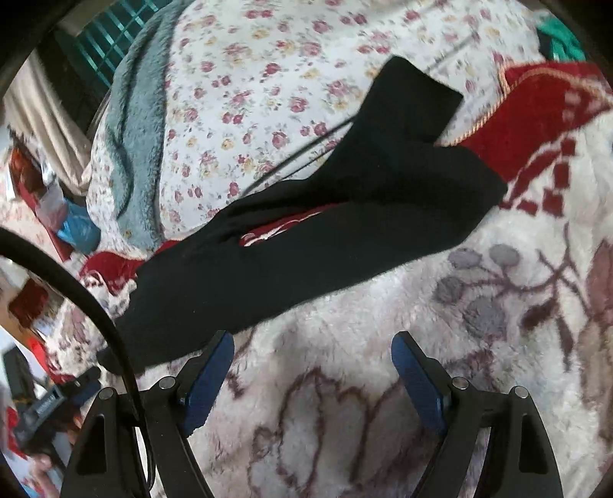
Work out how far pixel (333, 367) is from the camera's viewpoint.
Approximately 12.6 centimetres.

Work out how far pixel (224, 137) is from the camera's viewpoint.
Approximately 33.9 centimetres.

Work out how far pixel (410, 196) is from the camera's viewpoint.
Approximately 17.5 centimetres.

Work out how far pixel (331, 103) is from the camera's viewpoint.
Approximately 26.1 centimetres.

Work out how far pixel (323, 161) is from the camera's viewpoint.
Approximately 30.4 centimetres.

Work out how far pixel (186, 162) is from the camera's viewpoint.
Approximately 38.7 centimetres.

